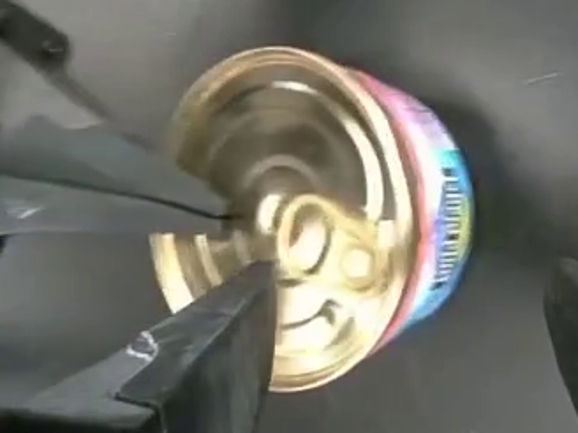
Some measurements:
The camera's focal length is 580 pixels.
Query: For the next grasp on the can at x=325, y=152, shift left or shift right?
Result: The lateral correction needed for the can at x=325, y=152 is to the left.
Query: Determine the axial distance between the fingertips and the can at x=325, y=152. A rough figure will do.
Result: Ignoring sideways offset, the can at x=325, y=152 is ahead of the fingertips along the tool axis by 4 cm.
